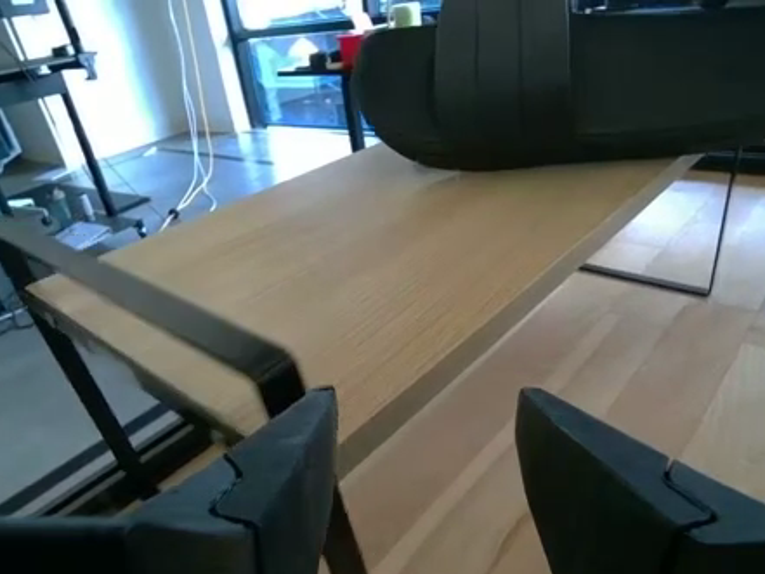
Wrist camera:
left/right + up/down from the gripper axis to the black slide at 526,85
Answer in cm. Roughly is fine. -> right 6 cm, up 7 cm
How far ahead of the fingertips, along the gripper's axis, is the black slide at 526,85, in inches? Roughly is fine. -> 8 in
